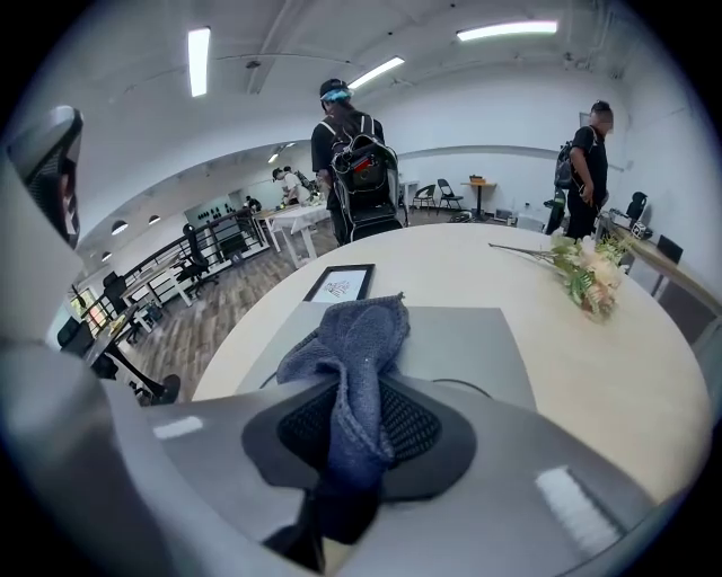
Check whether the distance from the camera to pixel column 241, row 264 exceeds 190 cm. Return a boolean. True
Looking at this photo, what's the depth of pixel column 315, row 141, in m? Its depth is about 0.755 m.
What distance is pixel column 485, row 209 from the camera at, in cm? That's 307.6 cm.
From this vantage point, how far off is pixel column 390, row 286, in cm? 31.5 cm.
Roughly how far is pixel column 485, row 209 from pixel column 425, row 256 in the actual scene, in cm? Somewhere around 409.9 cm.
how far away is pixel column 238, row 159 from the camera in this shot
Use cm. Depth: 436.3 cm.
